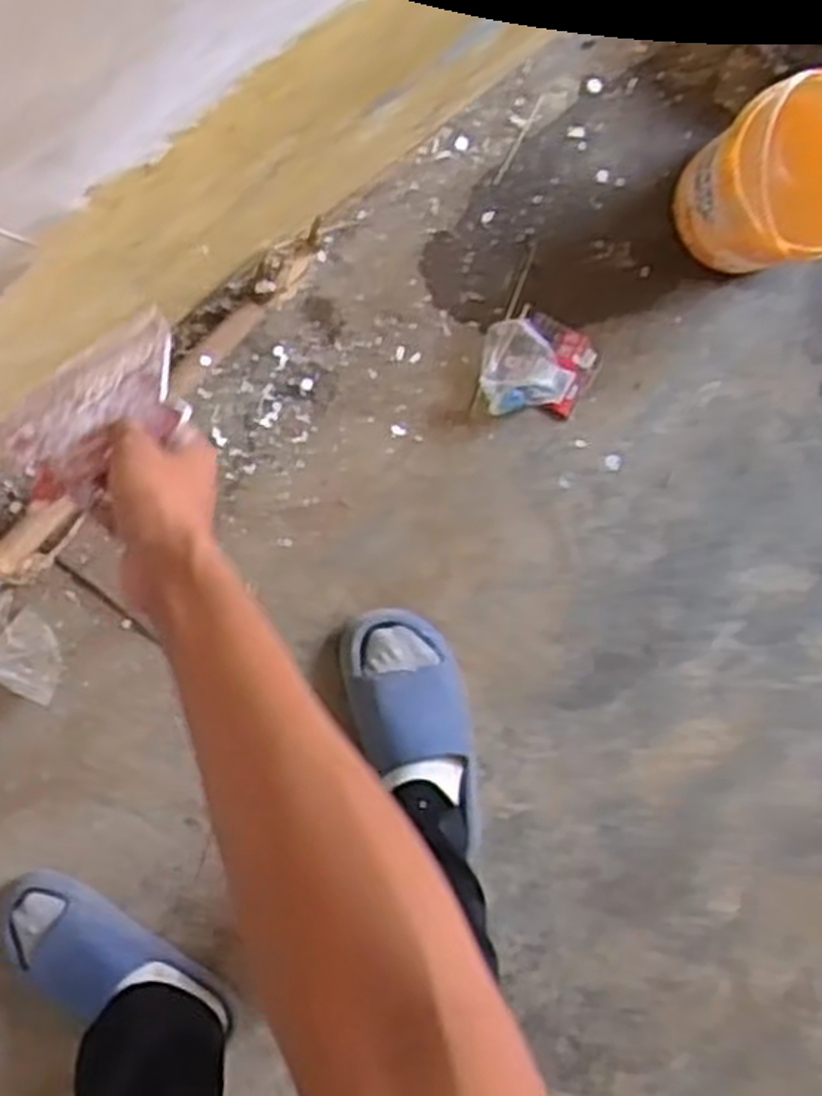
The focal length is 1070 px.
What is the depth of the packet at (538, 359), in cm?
113.0
